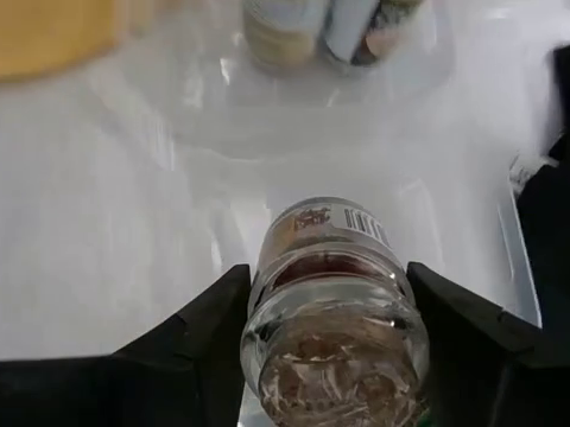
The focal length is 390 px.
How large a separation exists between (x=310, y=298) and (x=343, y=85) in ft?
0.857

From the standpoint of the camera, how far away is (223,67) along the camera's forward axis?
0.304m

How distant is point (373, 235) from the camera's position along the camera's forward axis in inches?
4.12

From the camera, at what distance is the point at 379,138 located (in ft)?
0.997

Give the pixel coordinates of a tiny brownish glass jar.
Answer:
(330, 311)

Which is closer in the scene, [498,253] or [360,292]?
[360,292]

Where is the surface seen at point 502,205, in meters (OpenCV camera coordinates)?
(0.174, -0.006, 0.302)

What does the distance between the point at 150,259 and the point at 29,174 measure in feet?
0.350

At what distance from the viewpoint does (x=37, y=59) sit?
28.4 cm

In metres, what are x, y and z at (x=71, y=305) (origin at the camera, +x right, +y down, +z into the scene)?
(-0.146, 0.063, 0.265)

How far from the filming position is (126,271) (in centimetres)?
27.2

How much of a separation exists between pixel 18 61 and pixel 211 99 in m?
0.139

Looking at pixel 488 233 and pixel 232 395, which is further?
pixel 488 233

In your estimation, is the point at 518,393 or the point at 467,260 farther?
the point at 467,260

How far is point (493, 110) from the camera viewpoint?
0.317 meters

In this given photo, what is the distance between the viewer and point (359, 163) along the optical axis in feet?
0.980

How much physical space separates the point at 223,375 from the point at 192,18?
0.307m

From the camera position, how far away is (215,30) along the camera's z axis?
309 millimetres
